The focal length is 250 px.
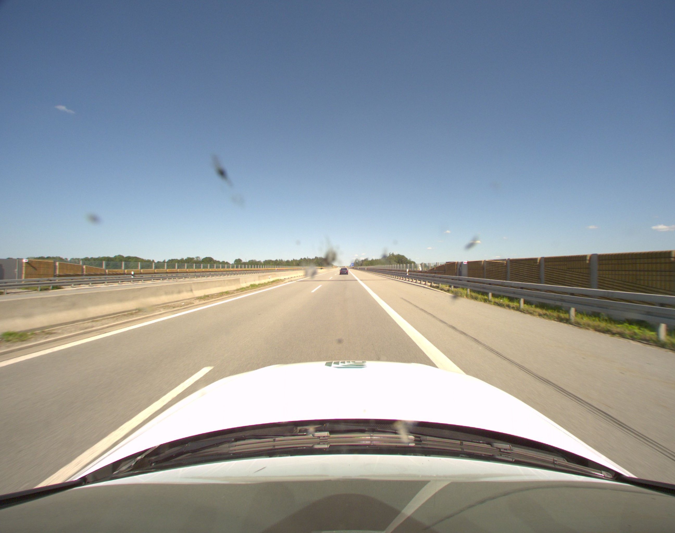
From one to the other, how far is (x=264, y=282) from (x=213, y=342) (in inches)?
742

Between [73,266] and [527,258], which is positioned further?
[73,266]

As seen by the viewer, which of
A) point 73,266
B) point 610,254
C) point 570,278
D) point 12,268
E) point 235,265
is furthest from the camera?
point 235,265

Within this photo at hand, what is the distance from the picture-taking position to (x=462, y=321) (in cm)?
690

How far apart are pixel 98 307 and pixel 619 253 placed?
15.3 metres

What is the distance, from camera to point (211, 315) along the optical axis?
325 inches

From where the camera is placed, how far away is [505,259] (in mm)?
12068

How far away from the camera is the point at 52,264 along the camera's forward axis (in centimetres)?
1933

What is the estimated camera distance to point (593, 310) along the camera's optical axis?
6.16 m

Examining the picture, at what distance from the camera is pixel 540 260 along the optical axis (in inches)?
390

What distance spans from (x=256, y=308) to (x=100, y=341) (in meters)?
4.66

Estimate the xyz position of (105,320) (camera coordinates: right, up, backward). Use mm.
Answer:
(-7051, -1626, -7530)

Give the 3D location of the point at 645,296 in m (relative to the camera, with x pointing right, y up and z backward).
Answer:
(6.43, -0.66, -5.35)

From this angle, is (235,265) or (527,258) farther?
(235,265)

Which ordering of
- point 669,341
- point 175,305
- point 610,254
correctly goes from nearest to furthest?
point 669,341 < point 610,254 < point 175,305

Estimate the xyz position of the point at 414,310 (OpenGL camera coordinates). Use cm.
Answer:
(252, -154, -874)

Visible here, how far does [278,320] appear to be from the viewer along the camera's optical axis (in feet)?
24.1

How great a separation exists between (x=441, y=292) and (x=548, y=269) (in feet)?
18.6

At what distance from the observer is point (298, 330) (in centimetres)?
615

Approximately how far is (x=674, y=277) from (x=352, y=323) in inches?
302

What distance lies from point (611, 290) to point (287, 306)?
10344 millimetres

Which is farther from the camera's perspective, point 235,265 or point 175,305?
point 235,265

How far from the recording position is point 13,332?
218 inches
